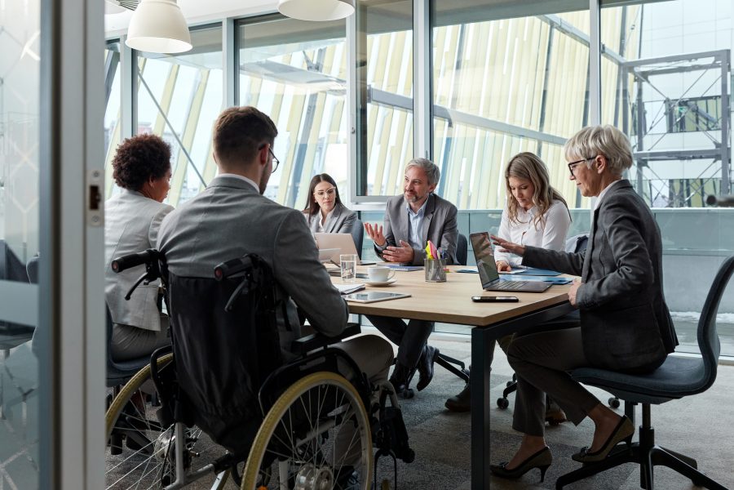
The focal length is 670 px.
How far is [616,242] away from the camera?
2264mm

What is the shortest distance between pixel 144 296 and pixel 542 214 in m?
2.20

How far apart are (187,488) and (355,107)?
4.23m

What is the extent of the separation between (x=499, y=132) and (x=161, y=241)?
4137 mm

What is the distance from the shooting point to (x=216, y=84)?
273 inches

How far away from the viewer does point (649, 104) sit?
192 inches

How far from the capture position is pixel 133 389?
76.2 inches

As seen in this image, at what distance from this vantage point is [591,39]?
510cm

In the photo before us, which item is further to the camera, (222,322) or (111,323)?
(111,323)

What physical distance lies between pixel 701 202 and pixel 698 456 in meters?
2.47

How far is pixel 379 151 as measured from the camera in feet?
19.9

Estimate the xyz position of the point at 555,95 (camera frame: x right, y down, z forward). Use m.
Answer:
(1.48, -1.17, 5.25)

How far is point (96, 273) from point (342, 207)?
3702mm

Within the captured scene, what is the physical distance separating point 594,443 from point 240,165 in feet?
5.36

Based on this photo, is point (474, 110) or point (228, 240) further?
point (474, 110)

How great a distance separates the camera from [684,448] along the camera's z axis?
2908 millimetres

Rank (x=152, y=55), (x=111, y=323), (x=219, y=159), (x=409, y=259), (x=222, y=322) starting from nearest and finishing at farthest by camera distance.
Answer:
1. (x=222, y=322)
2. (x=219, y=159)
3. (x=111, y=323)
4. (x=409, y=259)
5. (x=152, y=55)

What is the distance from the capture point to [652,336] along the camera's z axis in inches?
88.5

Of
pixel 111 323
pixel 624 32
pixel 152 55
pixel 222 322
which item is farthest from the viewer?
pixel 152 55

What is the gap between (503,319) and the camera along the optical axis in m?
2.19

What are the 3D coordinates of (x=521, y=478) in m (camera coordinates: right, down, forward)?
(0.59, 0.89, 2.55)

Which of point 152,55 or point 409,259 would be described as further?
point 152,55

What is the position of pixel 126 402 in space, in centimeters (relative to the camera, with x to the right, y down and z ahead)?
(-70, 46, 195)
